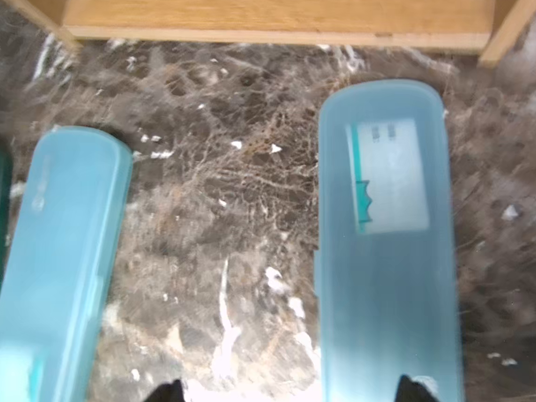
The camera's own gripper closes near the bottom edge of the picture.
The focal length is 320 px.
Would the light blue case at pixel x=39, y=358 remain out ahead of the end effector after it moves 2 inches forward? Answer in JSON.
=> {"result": true}
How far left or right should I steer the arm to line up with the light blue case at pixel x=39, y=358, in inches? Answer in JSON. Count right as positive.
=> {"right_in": -7}
